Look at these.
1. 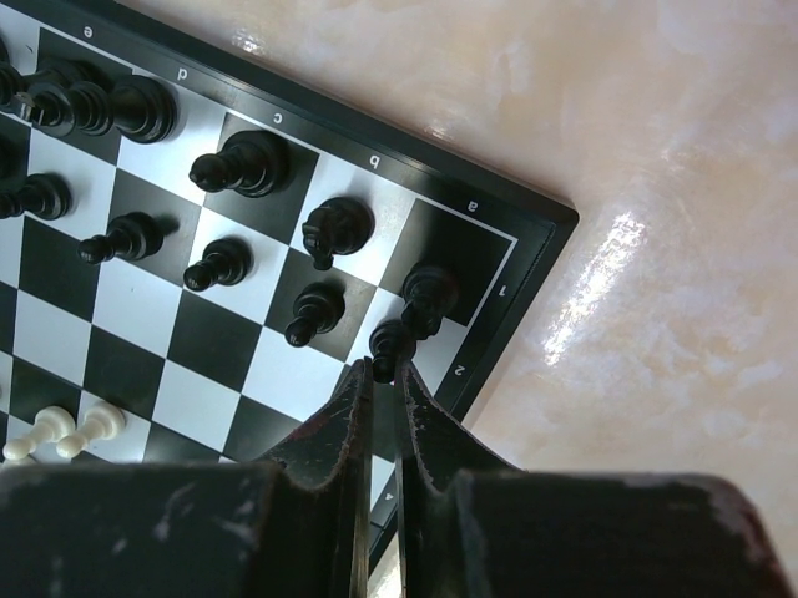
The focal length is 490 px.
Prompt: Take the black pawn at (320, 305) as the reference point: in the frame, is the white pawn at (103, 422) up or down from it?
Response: Down

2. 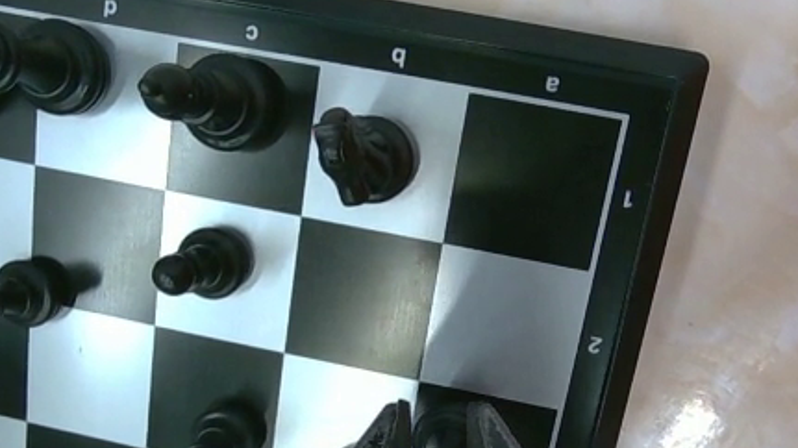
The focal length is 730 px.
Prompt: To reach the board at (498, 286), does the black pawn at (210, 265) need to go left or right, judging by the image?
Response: Right

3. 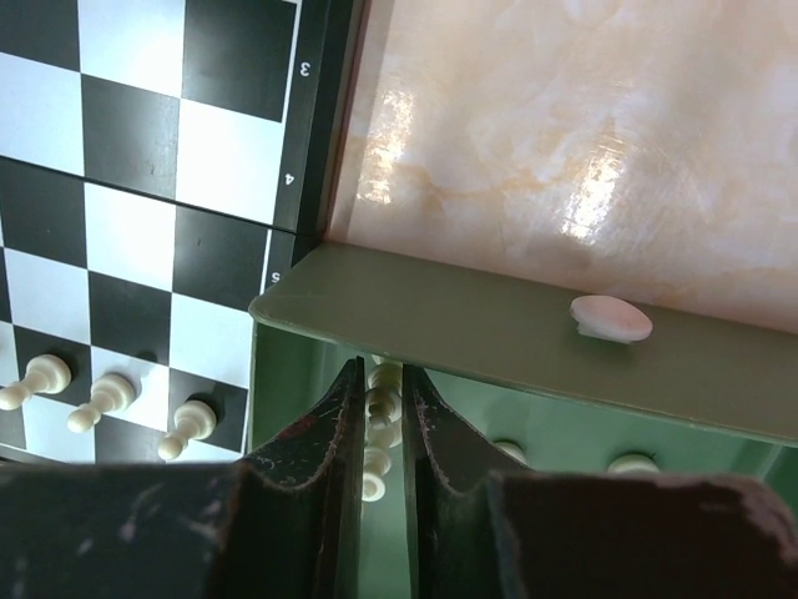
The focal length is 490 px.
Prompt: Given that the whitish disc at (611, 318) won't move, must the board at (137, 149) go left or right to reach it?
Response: Right

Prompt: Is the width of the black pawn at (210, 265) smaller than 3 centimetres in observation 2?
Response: Yes

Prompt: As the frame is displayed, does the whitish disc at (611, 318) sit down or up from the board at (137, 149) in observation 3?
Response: Down

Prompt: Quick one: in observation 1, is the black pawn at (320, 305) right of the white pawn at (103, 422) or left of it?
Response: Right

